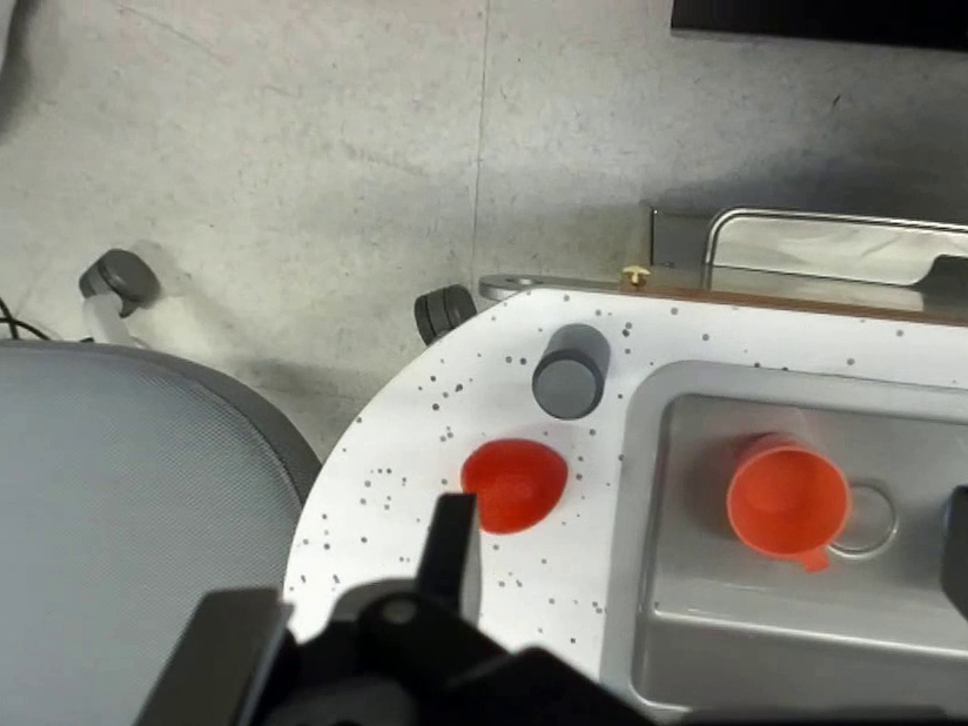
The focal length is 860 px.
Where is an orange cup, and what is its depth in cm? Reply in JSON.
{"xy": [787, 489], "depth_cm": 43.2}
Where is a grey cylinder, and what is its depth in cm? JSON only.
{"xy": [573, 362], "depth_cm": 32.2}
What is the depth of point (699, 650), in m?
0.448
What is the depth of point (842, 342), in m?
0.363
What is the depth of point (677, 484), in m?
0.446
